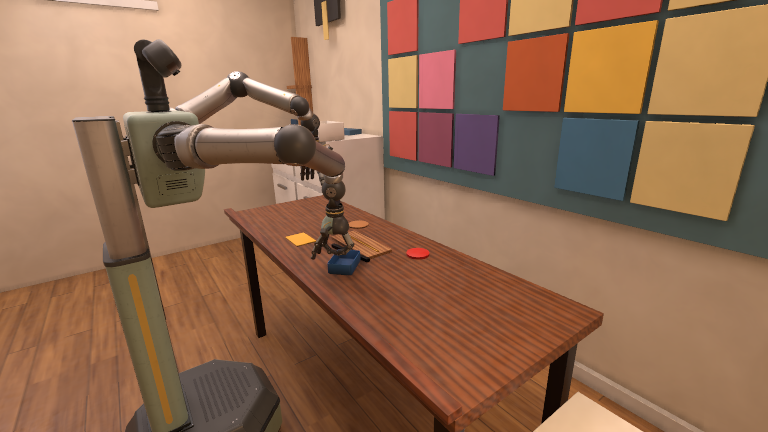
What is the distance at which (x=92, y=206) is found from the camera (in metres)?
3.026

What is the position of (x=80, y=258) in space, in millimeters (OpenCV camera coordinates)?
(-2528, 354, 3064)

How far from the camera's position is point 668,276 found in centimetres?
145.4

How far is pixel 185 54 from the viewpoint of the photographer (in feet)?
10.323

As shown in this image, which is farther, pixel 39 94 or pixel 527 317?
pixel 39 94

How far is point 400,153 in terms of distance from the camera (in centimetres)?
259.5

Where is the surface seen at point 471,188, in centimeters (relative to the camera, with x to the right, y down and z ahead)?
(52.2, -16.4, 219.4)

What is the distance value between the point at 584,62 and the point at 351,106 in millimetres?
1950

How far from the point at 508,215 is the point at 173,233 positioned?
118.30 inches

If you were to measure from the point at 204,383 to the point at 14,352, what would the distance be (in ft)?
5.047

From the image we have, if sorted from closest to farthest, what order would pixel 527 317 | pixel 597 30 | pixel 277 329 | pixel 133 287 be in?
pixel 527 317, pixel 133 287, pixel 597 30, pixel 277 329

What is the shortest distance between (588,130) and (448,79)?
855mm

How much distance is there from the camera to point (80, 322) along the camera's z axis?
2420mm

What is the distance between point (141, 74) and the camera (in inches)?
42.68

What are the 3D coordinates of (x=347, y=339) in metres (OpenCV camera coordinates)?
(-0.217, 0.735, 2.190)

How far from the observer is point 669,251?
1434 millimetres

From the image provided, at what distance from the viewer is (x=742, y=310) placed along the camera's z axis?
1.291 meters

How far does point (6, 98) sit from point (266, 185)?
1.967m

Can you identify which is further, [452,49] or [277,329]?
[277,329]

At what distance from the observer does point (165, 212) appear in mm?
3350

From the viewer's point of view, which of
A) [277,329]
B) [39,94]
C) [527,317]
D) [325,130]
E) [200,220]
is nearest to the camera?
[527,317]

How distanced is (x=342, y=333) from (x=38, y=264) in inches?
102.12

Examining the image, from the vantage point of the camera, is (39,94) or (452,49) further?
(39,94)
